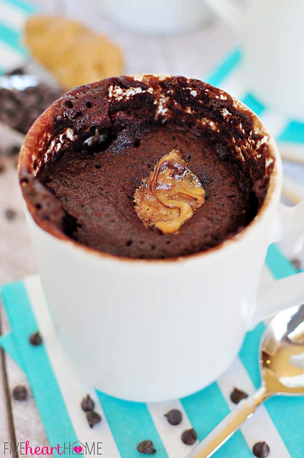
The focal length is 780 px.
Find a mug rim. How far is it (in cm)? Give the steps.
Pixel: (149, 261)
Edge pixels: (20, 184), (274, 193)
Size in pixels = √((274 − 20)² + (193 − 184)²) = 254 px
Real size ≈ 7.7 cm
Distance from the camera = focal length × real size / size in pixels = 780 × 7.7 / 254 = 23.6 cm
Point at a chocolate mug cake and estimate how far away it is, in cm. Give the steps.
Pixel: (147, 167)
Edge pixels: (19, 173), (272, 161)
Size in pixels = √((272 − 19)² + (173 − 161)²) = 253 px
Real size ≈ 8.6 cm
Distance from the camera = focal length × real size / size in pixels = 780 × 8.6 / 253 = 26.5 cm
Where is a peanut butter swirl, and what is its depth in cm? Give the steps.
Pixel: (168, 194)
Edge pixels: (156, 226), (181, 155)
Size in pixels = √((181 − 156)² + (226 − 155)²) = 75 px
Real size ≈ 2.6 cm
Distance from the camera = focal length × real size / size in pixels = 780 × 2.6 / 75 = 27.0 cm
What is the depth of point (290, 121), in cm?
37.9
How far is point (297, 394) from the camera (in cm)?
27.9
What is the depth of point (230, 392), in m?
0.28
